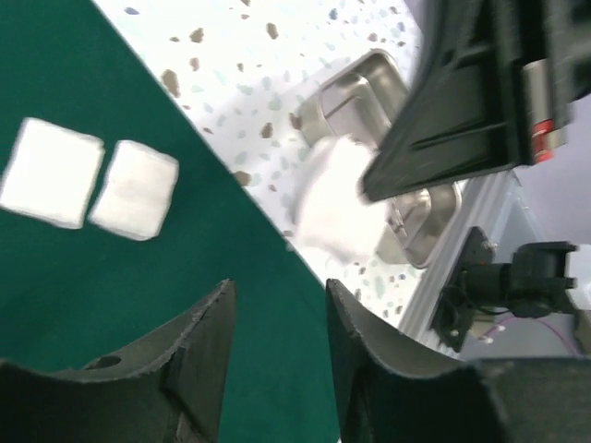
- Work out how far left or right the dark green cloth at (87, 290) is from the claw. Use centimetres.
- 14.2 centimetres to the left
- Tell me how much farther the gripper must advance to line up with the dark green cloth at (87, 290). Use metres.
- 0.053 metres
